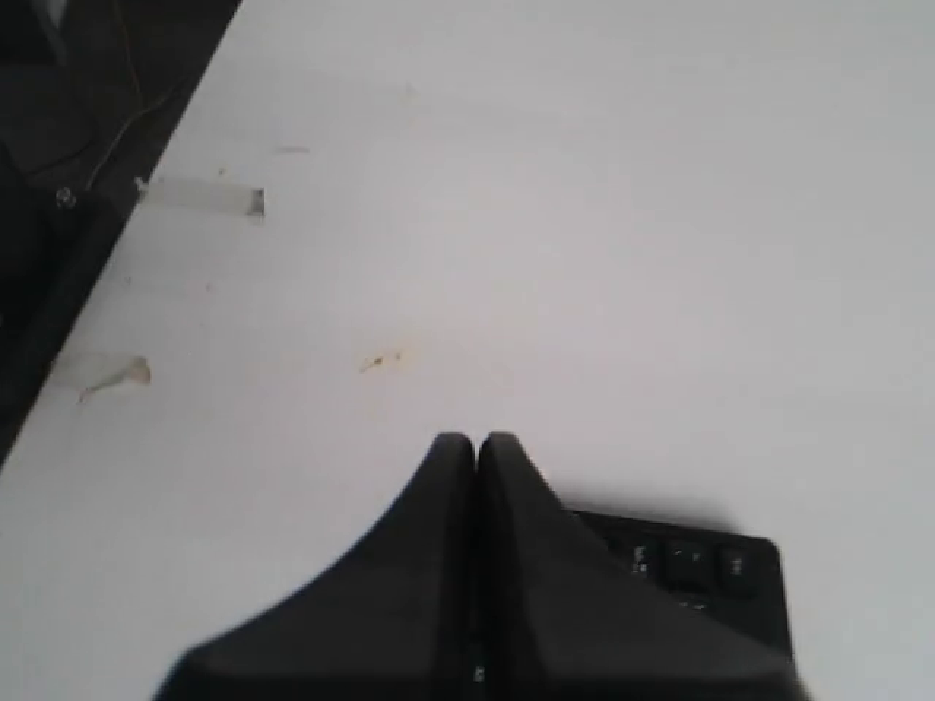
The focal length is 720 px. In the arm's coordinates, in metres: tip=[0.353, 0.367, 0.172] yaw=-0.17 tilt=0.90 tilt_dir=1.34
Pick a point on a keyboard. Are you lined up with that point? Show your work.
Keyboard: at (725, 576)
Going straight down, the gripper lands at: (420, 654)
Gap right in the image ≈ 0.114 m
Gap up in the image ≈ 0.027 m
Image right, in the arm's axes = (cos(yaw), sin(yaw)) = (cos(-0.17), sin(-0.17)) = (0.986, -0.169)
Image up, in the arm's axes = (-sin(yaw), cos(yaw)) = (0.169, 0.986)
Move = gap right * image right + gap up * image up = 0.114 * (0.986, -0.169) + 0.027 * (0.169, 0.986) = (0.117, 0.007) m
New position = tip + move = (0.353, 0.367) + (0.117, 0.007) = (0.470, 0.374) m
Length of the move = sqrt(0.117^2 + 0.007^2) = 0.117 m
Lined up (within 0.02 m)? 0.117 >= 0.02, so no
